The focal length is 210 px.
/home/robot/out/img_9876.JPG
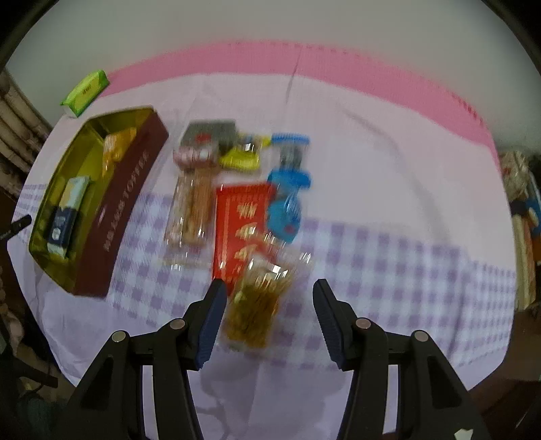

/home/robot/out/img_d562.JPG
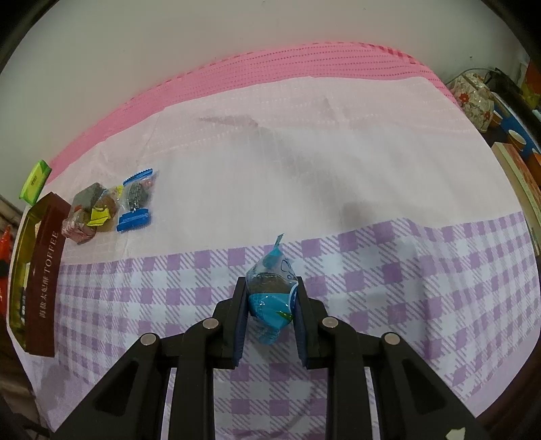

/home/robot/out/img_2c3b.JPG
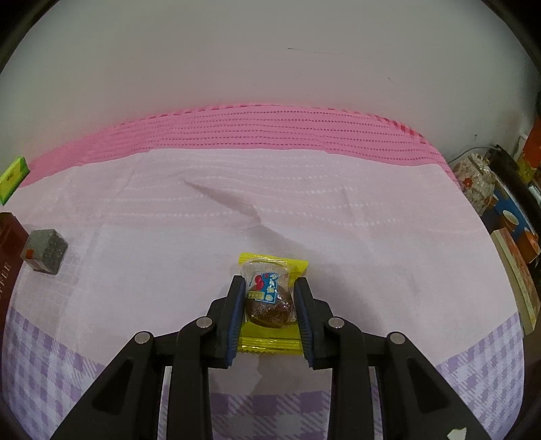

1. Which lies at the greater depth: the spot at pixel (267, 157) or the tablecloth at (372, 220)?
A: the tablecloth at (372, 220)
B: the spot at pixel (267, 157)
B
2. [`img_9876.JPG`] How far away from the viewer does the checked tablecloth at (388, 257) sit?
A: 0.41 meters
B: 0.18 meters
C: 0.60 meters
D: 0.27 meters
B
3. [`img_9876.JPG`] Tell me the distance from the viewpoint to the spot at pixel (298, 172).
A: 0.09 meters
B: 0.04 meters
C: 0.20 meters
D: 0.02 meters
C
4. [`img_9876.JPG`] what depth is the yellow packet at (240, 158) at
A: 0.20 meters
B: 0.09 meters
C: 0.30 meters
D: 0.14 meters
A
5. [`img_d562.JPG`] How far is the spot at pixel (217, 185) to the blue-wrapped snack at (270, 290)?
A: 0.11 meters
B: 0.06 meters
A
